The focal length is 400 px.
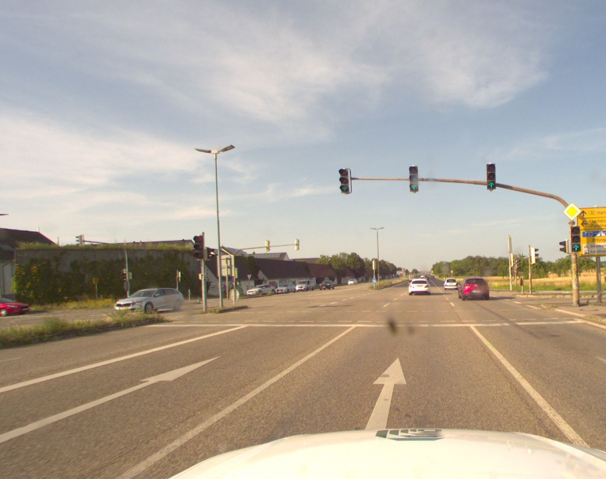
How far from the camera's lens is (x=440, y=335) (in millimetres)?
10274

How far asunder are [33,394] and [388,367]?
509cm

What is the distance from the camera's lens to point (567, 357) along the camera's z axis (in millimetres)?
6549

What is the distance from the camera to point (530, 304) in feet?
64.0

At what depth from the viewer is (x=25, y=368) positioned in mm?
8629

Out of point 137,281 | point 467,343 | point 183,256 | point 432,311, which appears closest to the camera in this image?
point 467,343

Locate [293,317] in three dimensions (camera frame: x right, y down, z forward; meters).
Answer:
(-0.25, 3.20, 17.10)

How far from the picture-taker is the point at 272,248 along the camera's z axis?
45444 mm

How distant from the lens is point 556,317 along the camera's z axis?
12.9m

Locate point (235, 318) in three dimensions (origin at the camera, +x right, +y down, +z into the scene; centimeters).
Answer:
(-263, 327, 1783)

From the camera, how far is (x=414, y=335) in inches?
408

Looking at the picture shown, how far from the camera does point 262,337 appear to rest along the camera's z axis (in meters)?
11.3

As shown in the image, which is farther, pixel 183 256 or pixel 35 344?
pixel 183 256

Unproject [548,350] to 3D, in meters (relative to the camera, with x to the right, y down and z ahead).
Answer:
(5.08, 2.25, 7.32)

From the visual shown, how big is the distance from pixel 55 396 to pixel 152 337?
618 centimetres

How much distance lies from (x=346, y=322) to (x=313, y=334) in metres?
3.17

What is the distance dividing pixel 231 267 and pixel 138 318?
103 ft

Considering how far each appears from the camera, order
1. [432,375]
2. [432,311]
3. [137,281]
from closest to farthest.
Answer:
[432,375]
[432,311]
[137,281]

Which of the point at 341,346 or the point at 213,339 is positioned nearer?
the point at 341,346

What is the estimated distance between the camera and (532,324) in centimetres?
1129

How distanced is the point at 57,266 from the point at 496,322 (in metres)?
50.1

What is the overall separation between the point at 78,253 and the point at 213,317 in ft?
128
